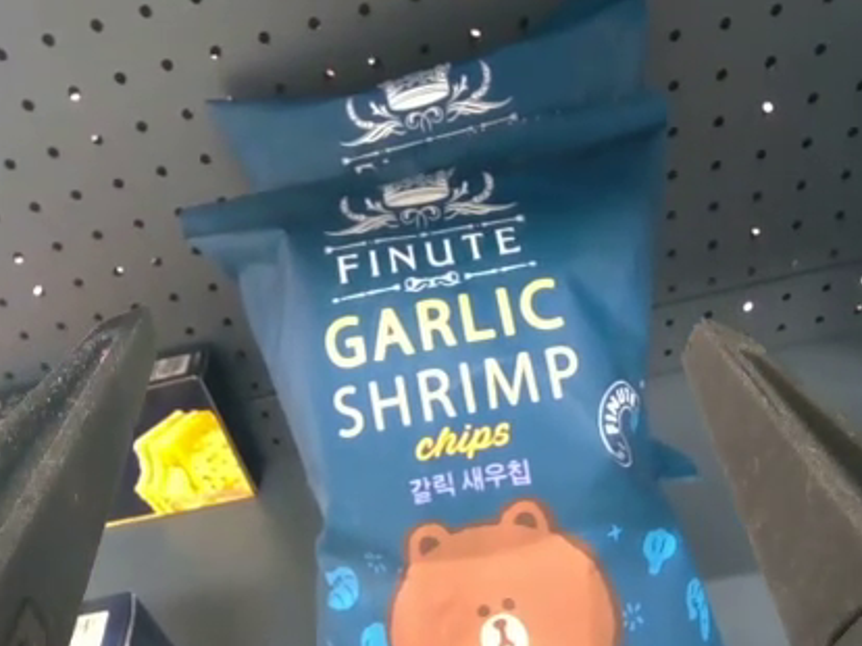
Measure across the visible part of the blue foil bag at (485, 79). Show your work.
Actual size: about 18.9 cm
Edge pixels: (235, 153), (643, 33)
Size in the image = sqrt((643 - 235)^2 + (153 - 33)^2) = 425 px
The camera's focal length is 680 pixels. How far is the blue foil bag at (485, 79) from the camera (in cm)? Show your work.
Depth = focal length * actual size / size in the image = 680 * 18.9 / 425 = 30.2 cm
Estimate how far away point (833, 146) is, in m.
0.38
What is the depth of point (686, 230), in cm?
40.3
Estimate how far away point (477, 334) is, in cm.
25.0
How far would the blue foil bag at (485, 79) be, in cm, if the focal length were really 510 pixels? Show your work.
Depth = focal length * actual size / size in the image = 510 * 18.9 / 425 = 22.7 cm
